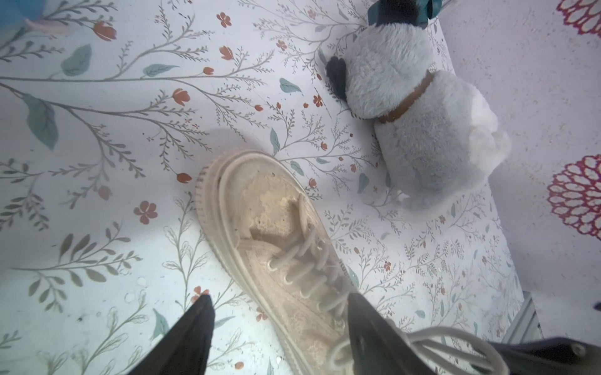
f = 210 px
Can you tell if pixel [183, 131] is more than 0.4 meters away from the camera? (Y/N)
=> N
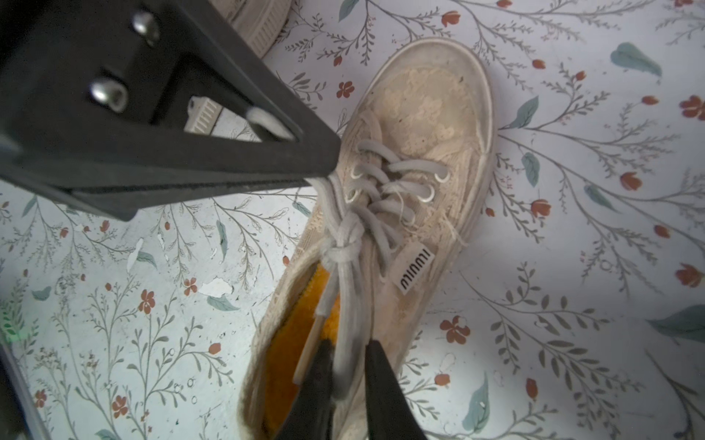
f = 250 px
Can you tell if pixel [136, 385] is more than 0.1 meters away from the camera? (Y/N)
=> Y
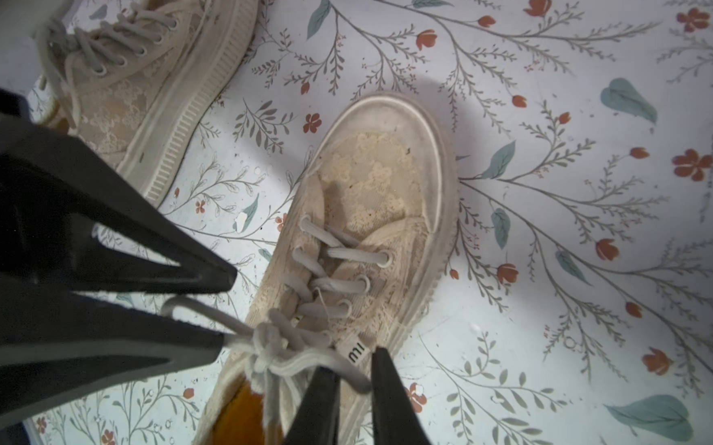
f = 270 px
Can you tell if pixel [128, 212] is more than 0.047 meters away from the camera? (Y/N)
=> Y
